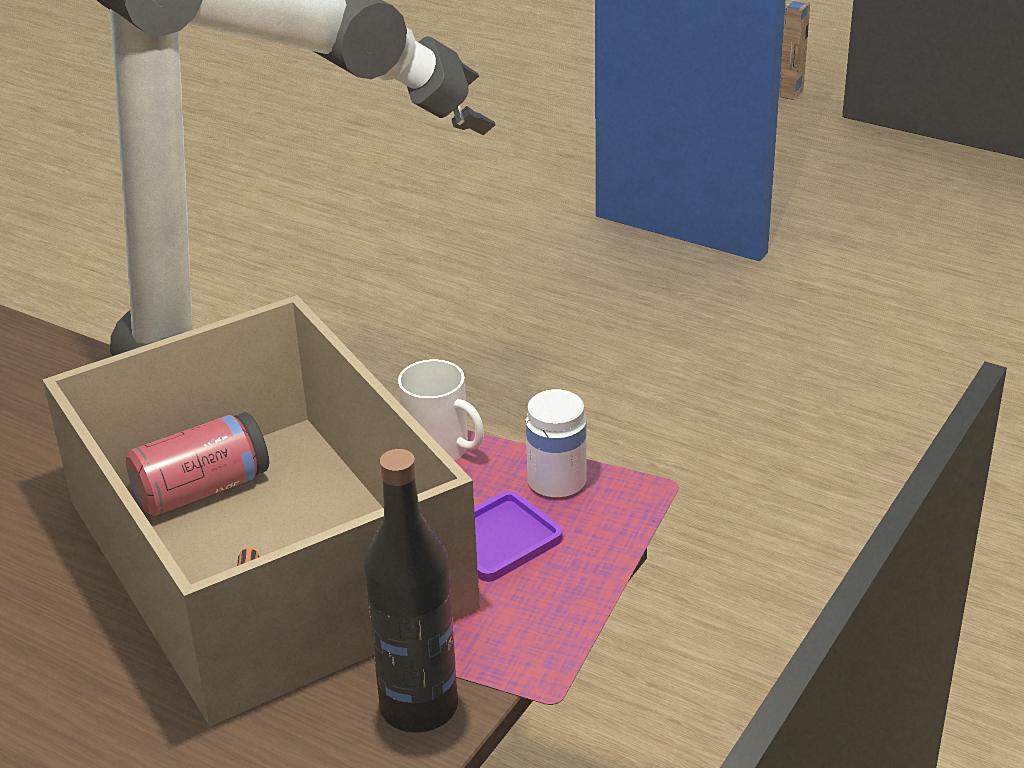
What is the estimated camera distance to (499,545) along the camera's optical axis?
1792mm

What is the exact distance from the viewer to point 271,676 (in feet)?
5.273

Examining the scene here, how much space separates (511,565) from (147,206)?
55.0 centimetres

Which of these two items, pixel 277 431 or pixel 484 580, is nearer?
pixel 484 580

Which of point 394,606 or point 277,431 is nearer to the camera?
point 394,606

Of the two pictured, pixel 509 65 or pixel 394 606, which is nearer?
pixel 394 606

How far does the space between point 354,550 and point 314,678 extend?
5.95 inches

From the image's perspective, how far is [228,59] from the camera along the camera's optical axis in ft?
15.274

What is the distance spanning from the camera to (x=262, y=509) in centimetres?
185.3

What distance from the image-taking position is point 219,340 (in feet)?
6.107

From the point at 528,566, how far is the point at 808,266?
2.070m

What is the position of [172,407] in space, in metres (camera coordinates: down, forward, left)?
(0.026, 1.873, 0.382)

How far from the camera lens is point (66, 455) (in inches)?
71.03

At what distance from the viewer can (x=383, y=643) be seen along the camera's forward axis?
5.012 ft

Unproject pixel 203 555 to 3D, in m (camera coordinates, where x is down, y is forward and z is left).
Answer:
(0.185, 1.793, 0.332)

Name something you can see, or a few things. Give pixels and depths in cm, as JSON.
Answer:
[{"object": "mug", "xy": [440, 404], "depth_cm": 186.4}]

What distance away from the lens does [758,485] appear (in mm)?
3073

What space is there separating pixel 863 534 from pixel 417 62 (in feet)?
4.588
